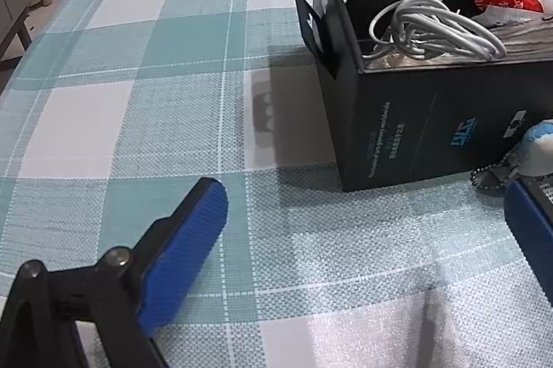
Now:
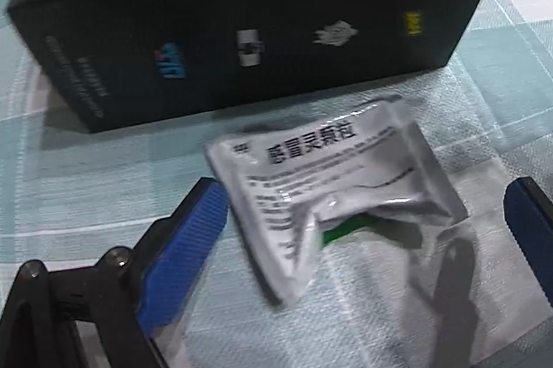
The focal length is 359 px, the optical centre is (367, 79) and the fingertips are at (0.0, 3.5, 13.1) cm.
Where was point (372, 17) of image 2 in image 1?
out of view
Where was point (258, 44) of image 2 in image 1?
[521, 121]
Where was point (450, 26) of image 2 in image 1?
out of view
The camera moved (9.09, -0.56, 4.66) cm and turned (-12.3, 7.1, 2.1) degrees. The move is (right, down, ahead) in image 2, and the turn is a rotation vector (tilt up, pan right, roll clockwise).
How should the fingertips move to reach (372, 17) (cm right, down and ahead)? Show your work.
Match in image 1: out of view, so can't triangulate
Estimated depth ≈ 13.1 cm
Right of the camera = (x - centre x) * depth / focal length = (372 - 367) * 13.1 / 359 = 0.2 cm
Down from the camera = (y - centre y) * depth / focal length = (17 - 79) * 13.1 / 359 = -2.3 cm
Offset = (right, down, depth) - fingertips = (0.2, -2.3, 13.1) - (0.0, 3.5, 13.1) = (0.2, -5.8, 0.0) cm
Between the fingers? no
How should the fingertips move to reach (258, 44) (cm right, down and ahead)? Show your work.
Match in image 1: (521, 121)
Lens distortion: too large to triangulate
Estimated depth ≈ 12.0 cm
Right of the camera ≈ -3.8 cm
Down from the camera ≈ -1.2 cm
Offset = (right, down, depth) - fingertips = (-3.8, -1.2, 12.0) - (0.0, 3.5, 13.1) = (-3.8, -4.7, -1.1) cm
Between the fingers? no
